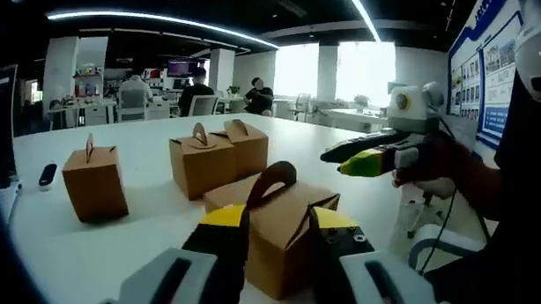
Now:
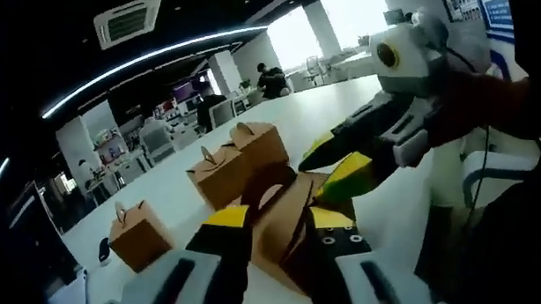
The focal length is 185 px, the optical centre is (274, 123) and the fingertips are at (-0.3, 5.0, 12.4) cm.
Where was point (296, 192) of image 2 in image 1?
[295, 195]
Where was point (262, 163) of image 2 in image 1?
[245, 166]
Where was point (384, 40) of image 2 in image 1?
[403, 92]
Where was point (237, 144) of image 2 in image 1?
[230, 137]
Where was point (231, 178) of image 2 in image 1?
[213, 167]
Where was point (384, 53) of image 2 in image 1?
[401, 99]
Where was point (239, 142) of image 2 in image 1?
[232, 136]
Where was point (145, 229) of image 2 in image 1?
[110, 176]
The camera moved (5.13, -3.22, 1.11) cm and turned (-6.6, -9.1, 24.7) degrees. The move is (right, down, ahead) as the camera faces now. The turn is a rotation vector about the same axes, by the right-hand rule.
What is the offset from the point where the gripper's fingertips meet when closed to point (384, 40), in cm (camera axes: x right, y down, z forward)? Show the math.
In image 1: (403, 92)
Lens distortion: too large to triangulate
Depth by eye ~ 13.0 cm
Right of the camera ~ 9.7 cm
Down from the camera ~ -7.2 cm
From the fingertips = (right, down, depth) - fingertips = (9.7, -7.2, 13.0) - (-0.3, 5.0, 12.4) = (10.0, -12.2, 0.6) cm
Would closing now pinch that exact spot? no
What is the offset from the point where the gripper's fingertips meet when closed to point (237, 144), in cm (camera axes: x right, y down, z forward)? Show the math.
In image 1: (230, 137)
Lens distortion: small
Corrected for the turn = (230, 137) rotated by (6.6, 9.1, -24.7) degrees = (265, 127)
Parallax in x = 265 - 237 = 28 px
Pixels from centre = 265 - 274 = -9 px
Depth = (focal length * move right - pixels from centre * move ahead) / parallax = (185 * 5.13 - (-9) * 1.11) / 28 = (949.05 - (-9.99)) / 28 = 959.04 / 28 = 34.3 cm
Right of the camera ~ -6.9 cm
Down from the camera ~ 4.1 cm
From the fingertips = (right, down, depth) - fingertips = (-6.9, 4.1, 34.3) - (-0.3, 5.0, 12.4) = (-6.6, -0.9, 21.9) cm
Would closing now pinch that exact spot? no
